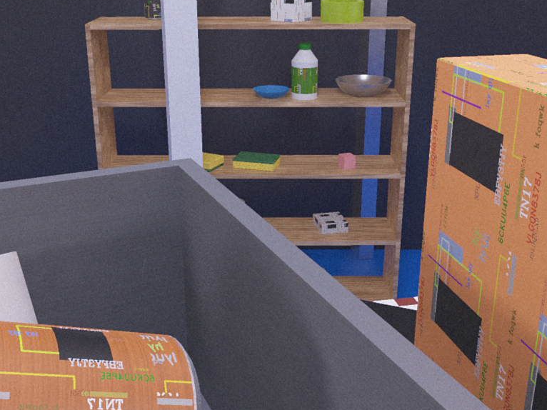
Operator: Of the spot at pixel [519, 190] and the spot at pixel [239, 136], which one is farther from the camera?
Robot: the spot at pixel [239, 136]
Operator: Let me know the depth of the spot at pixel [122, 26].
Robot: around 1680mm
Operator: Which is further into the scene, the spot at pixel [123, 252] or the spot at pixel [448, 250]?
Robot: the spot at pixel [123, 252]
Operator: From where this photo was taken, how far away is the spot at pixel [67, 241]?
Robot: around 468mm
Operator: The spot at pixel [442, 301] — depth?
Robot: around 392mm
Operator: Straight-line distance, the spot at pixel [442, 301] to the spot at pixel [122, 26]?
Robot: around 1448mm
